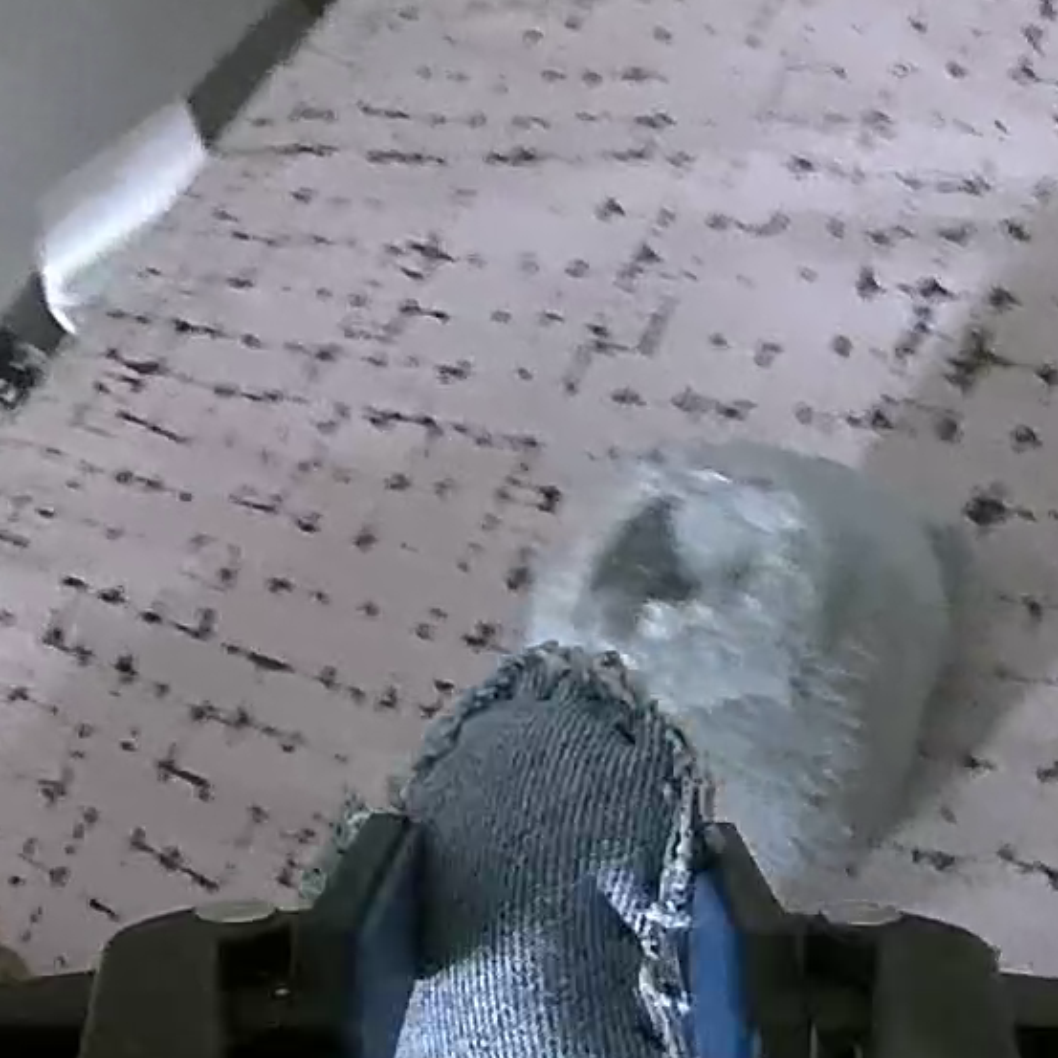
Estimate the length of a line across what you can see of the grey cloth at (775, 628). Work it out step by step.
True size ≈ 8.5 cm
Endpoints: (628, 475), (909, 767)
Size in the image = √((909 − 628)² + (767 − 475)²) = 405 px
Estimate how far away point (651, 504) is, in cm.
29.8
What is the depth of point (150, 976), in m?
0.087
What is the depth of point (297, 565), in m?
0.424
